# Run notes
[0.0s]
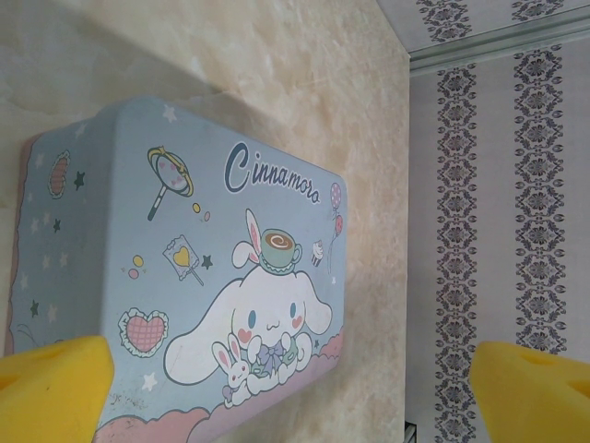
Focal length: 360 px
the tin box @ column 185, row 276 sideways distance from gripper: 4.0 cm to the left
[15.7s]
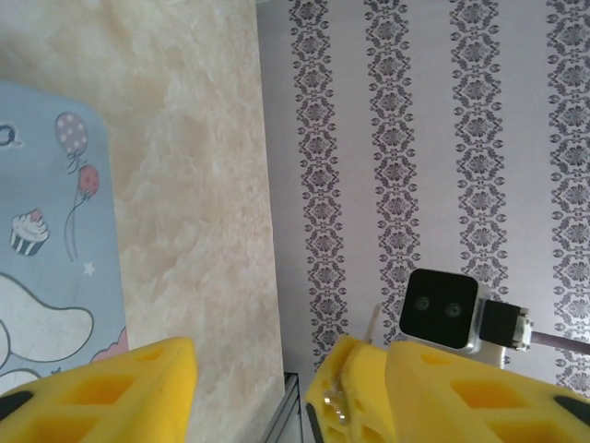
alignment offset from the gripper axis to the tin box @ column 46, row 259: 9.0 cm to the left and 0.2 cm up
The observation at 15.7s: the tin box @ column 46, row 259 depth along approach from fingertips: 4.3 cm
